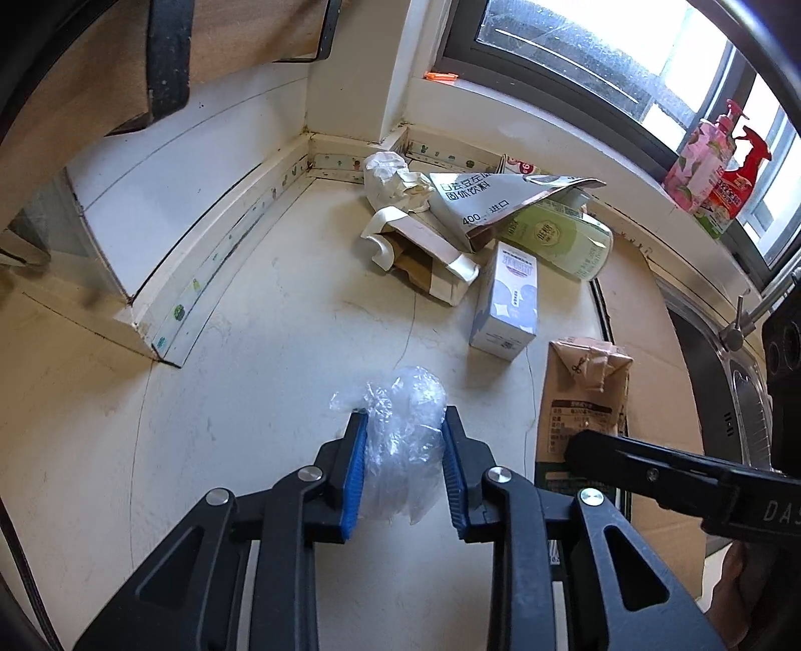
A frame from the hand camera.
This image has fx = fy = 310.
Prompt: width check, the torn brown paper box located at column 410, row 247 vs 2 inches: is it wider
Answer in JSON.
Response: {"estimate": false}

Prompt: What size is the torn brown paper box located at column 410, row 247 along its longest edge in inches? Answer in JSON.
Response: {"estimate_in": 3}

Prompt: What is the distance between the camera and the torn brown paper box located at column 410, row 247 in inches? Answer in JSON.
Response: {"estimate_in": 9}

